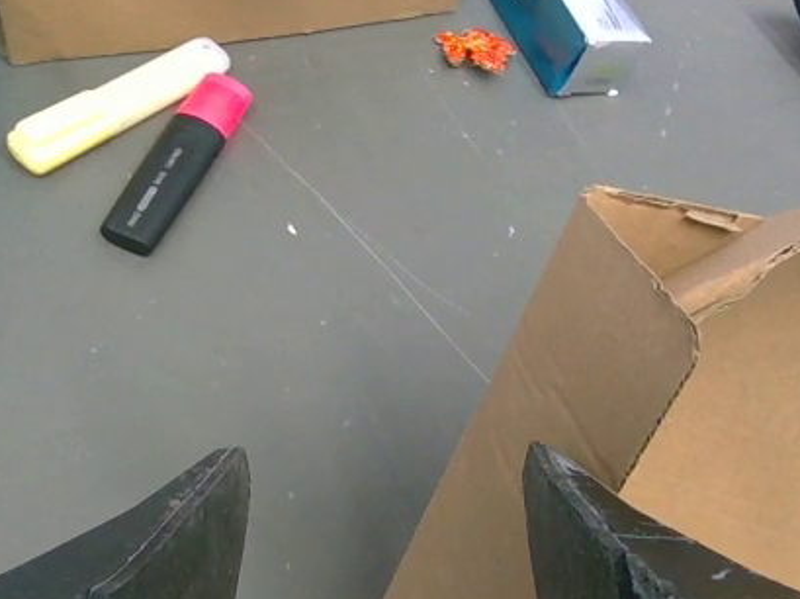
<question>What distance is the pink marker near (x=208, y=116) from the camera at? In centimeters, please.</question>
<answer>35.7cm</answer>
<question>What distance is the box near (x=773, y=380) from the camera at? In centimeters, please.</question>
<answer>21.8cm</answer>
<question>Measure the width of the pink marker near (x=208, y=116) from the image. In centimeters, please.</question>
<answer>2.5cm</answer>
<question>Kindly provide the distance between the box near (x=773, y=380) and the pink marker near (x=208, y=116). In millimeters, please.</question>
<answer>267mm</answer>
